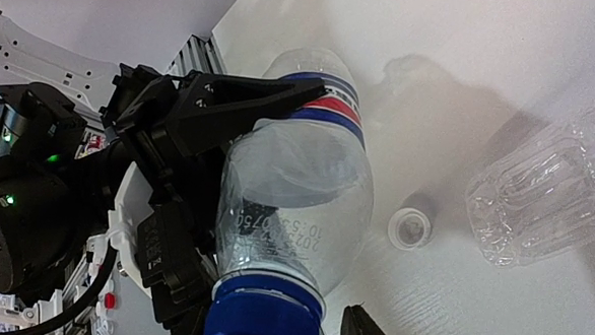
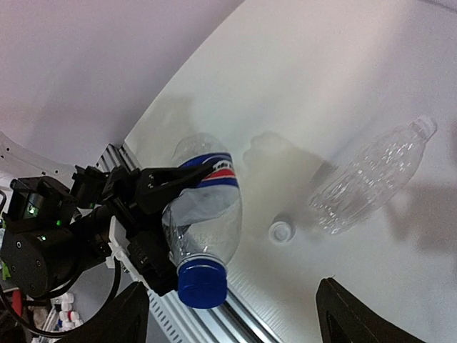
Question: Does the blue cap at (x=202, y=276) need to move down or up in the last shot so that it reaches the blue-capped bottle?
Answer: up

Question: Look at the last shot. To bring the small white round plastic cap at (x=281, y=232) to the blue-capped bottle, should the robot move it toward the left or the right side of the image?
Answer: left

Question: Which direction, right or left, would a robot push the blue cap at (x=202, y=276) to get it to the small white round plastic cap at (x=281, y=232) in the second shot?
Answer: right

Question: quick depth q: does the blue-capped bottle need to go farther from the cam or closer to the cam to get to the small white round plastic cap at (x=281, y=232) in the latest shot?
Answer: farther

